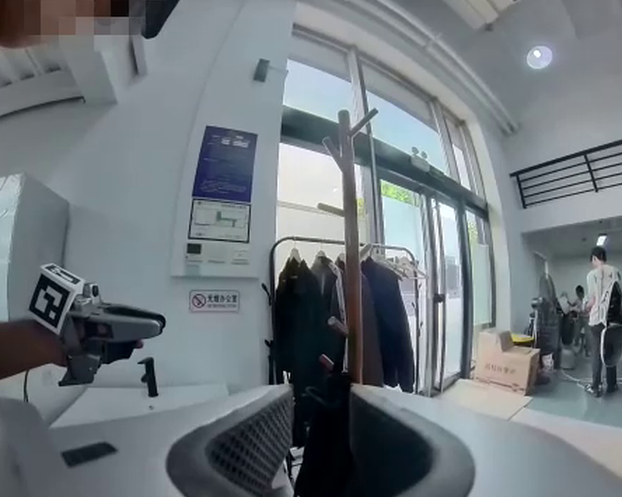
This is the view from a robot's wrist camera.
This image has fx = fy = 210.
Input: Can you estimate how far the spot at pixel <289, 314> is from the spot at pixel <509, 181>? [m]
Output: 4.846 m
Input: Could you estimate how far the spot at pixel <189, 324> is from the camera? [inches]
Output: 35.6 in
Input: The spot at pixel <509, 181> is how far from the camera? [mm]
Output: 3181 mm
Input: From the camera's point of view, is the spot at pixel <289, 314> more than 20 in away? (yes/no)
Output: yes
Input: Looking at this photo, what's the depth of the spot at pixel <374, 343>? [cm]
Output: 93.0 cm
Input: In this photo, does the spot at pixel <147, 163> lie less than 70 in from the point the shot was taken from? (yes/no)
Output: yes
